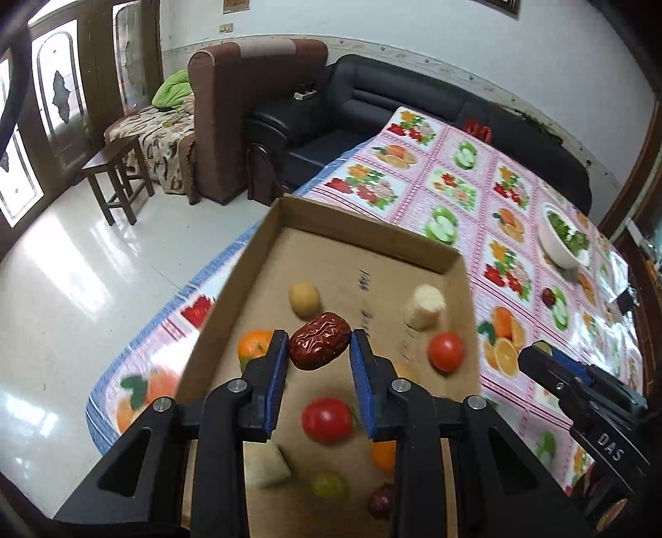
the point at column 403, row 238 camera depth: 0.250 meters
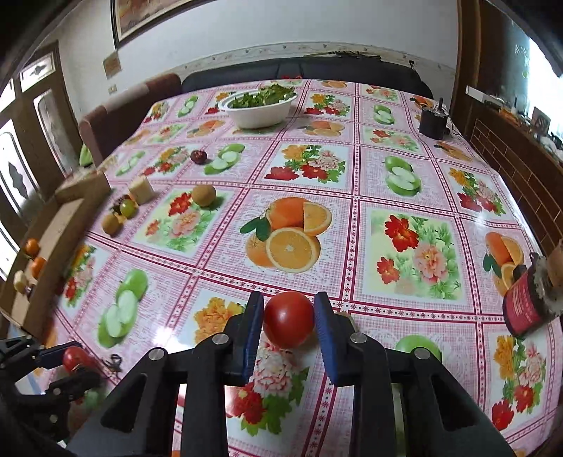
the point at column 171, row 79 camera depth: 1.270 meters
